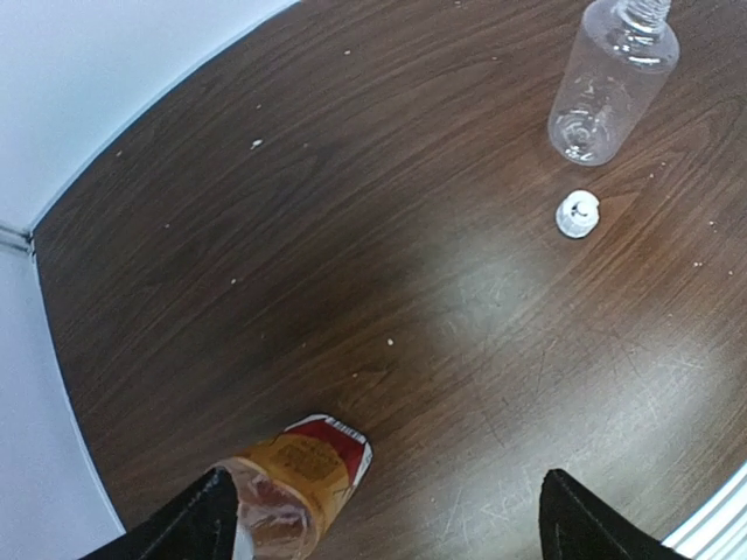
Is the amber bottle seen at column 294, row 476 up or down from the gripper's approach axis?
down

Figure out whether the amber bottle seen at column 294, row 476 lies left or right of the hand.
left

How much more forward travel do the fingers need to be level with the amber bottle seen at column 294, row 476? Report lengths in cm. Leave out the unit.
6.4

